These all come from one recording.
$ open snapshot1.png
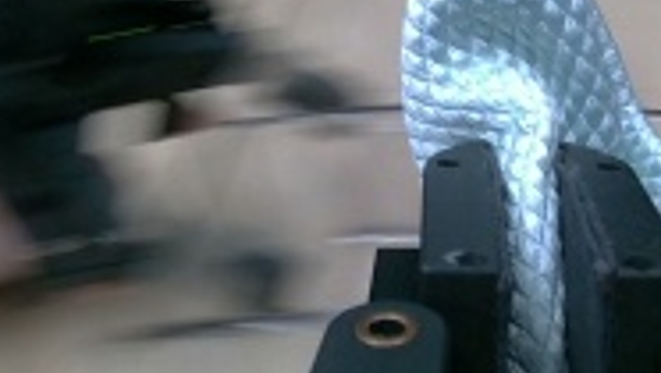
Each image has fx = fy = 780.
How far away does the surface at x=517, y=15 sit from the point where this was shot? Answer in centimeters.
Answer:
9.5
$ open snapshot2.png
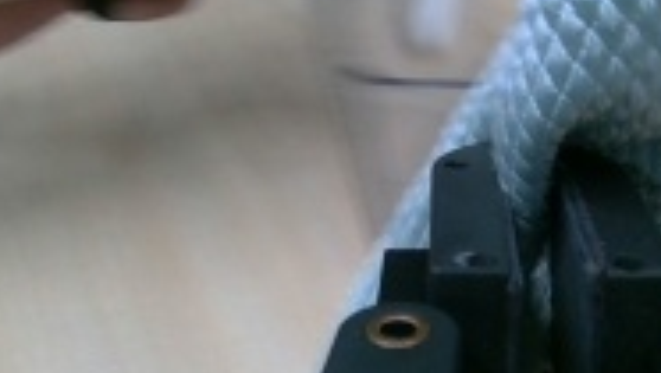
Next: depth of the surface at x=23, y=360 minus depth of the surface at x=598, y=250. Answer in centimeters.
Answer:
18.3
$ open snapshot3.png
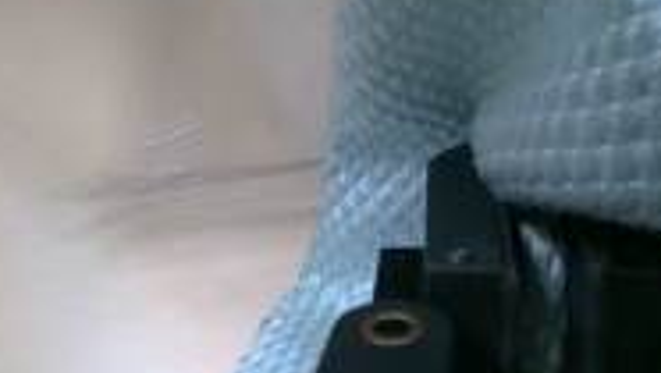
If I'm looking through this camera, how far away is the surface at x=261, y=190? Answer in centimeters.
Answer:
18.2
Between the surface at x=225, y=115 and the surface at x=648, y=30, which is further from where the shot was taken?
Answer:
surface at x=225, y=115
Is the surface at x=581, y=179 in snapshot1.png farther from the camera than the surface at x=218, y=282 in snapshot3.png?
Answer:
nope
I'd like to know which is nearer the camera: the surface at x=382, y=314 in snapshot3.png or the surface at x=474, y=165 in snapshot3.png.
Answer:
surface at x=382, y=314 in snapshot3.png
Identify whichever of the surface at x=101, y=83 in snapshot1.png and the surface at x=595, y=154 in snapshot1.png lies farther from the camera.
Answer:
surface at x=101, y=83 in snapshot1.png
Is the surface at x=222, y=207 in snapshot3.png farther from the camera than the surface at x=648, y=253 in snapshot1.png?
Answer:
yep
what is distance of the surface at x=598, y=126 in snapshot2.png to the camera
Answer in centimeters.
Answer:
8.7
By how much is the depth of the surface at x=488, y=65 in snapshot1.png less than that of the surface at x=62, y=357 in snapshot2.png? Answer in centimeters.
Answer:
15.2
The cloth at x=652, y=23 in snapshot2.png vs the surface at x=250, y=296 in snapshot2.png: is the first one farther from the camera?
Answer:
nope
